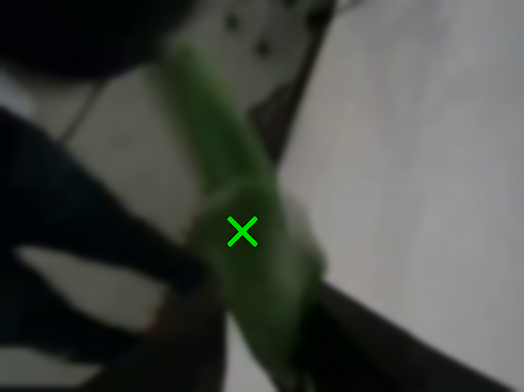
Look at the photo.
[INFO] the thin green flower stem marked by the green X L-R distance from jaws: Left by 7 millimeters.
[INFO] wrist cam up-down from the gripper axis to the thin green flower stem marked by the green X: Up by 24 millimeters.
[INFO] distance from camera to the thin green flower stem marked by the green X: 84 millimeters.
